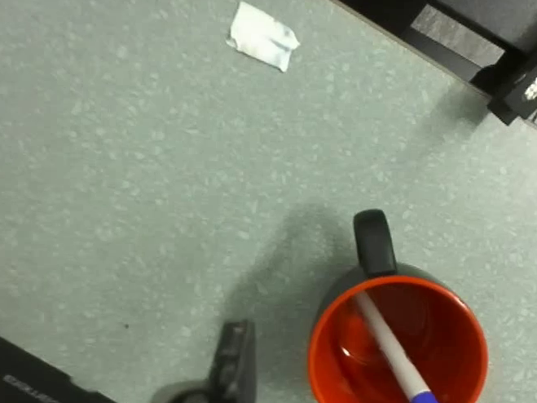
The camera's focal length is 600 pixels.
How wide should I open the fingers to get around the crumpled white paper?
The real-world width of the crumpled white paper is close to 2.5 cm.
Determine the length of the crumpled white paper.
The object referred to as the crumpled white paper is roughly 3.8 cm long.
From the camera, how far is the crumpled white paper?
The depth of the crumpled white paper is 35.6 cm.
